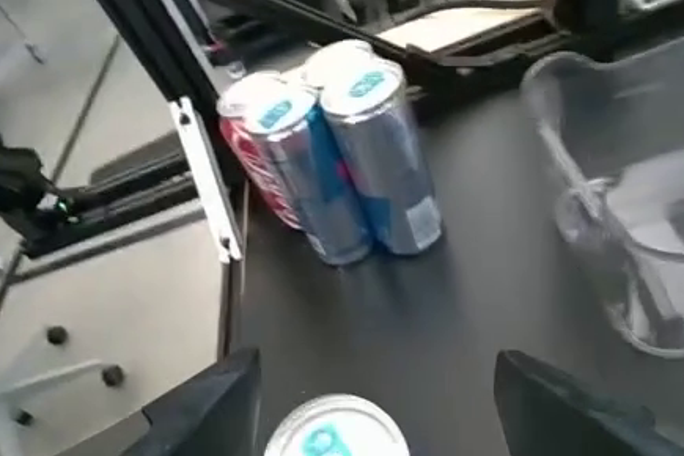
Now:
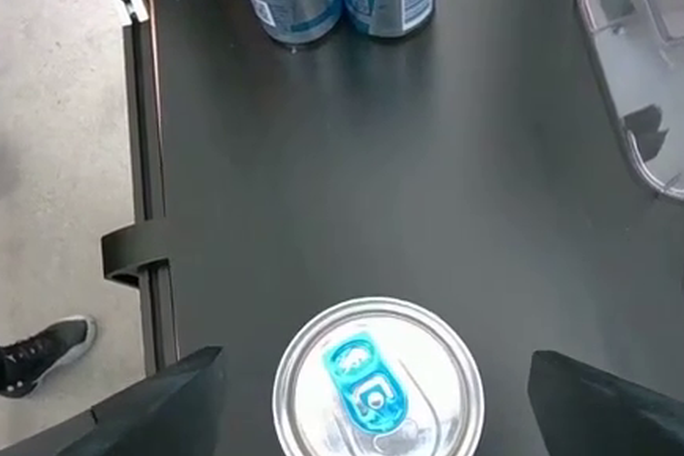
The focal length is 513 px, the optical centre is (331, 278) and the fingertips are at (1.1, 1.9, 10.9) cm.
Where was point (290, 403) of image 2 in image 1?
out of view
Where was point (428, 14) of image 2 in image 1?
[438, 236]
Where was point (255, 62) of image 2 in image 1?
[313, 280]
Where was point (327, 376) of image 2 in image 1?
out of view
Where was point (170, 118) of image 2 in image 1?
[250, 315]
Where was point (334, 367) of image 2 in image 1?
[308, 449]
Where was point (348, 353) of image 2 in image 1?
[318, 438]
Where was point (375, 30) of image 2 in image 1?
[397, 250]
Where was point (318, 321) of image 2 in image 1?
[301, 415]
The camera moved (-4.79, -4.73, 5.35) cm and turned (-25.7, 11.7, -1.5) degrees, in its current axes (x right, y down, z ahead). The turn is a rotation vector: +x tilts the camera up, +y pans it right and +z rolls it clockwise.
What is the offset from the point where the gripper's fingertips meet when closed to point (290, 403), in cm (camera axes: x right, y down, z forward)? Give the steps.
In image 1: out of view, so can't triangulate
Estimated depth ≈ 13.2 cm
Right of the camera = (x - centre x) · depth / focal length = (290 - 331) · 13.2 / 513 = -1.1 cm
Down from the camera = (y - centre y) · depth / focal length = (403 - 278) · 13.2 / 513 = 3.2 cm
From the fingertips = (right, down, depth) - fingertips = (-1.1, 3.2, 13.2) - (1.1, 1.9, 10.9) = (-2.2, 1.3, 2.3) cm
Is that point where the fingertips would close? no
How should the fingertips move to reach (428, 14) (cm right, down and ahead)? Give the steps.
In image 1: (438, 236)
Lens distortion: small
With the camera's turn undone = (438, 236) rotated by (25.7, -11.7, 1.5) degrees = (342, -17)
Shift in x = 342 - 428 = -86 px
Pixels from centre = 342 - 331 = 11 px
Depth = (focal length · move right - pixels from centre · move ahead) / shift = (513 · (-4.79) - 11 · 5.35) / (-86) = (-2457.27 - 58.85) / (-86) = -2516.12 / (-86) = 29.3 cm
Right of the camera = (x - centre x) · depth / focal length = (428 - 331) · 29.3 / 513 = 5.5 cm
Down from the camera = (y - centre y) · depth / focal length = (14 - 278) · 29.3 / 513 = -15.1 cm
From the fingertips = (right, down, depth) - fingertips = (5.5, -15.1, 29.3) - (1.1, 1.9, 10.9) = (4.4, -17.0, 18.4) cm
Is that point where the fingertips would close? no
